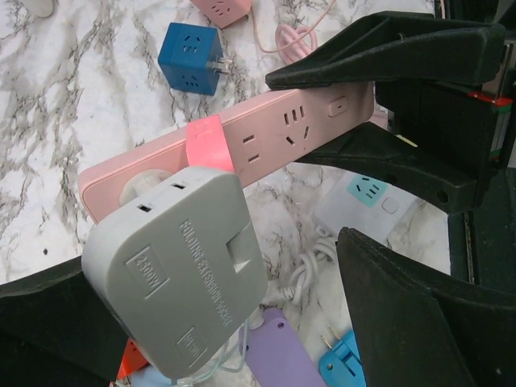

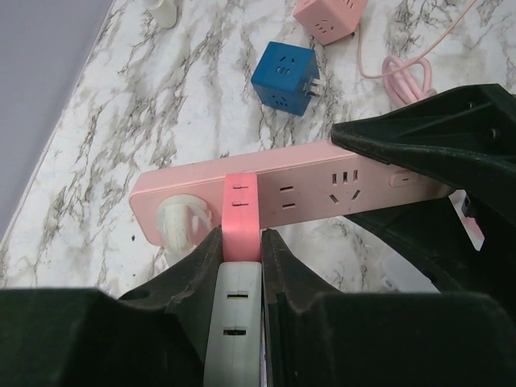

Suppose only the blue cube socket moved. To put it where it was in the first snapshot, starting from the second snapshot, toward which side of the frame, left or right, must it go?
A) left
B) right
A)
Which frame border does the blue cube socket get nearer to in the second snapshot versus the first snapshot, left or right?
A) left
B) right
B)
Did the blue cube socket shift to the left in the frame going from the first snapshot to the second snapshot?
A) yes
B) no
B)
